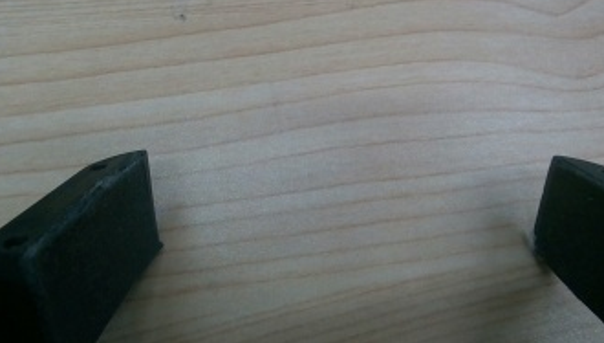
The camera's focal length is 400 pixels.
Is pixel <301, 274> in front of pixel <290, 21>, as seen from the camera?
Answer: yes
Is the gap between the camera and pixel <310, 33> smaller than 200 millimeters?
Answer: yes
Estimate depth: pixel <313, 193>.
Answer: approx. 103 millimeters
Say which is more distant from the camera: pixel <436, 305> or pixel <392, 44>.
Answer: pixel <392, 44>
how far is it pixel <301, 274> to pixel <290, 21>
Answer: approx. 79 millimeters
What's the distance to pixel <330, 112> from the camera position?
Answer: approx. 112 millimeters
